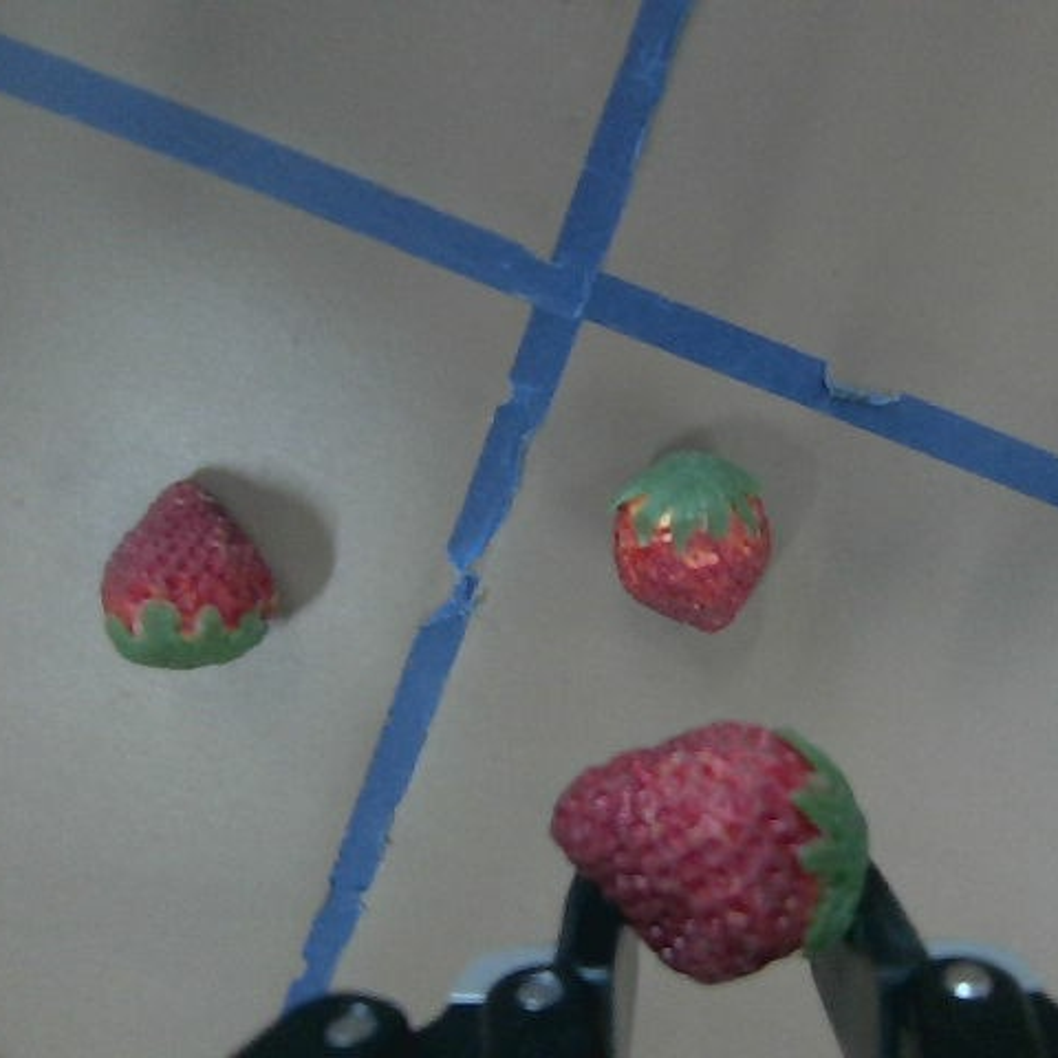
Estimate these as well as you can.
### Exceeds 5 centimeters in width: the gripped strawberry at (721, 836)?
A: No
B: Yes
A

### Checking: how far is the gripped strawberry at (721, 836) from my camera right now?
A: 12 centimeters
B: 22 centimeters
A

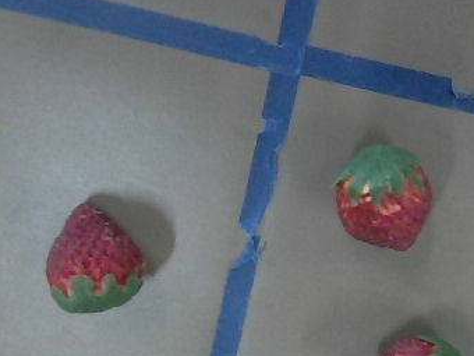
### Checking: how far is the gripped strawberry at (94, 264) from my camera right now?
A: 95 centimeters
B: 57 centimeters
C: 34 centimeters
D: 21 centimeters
D

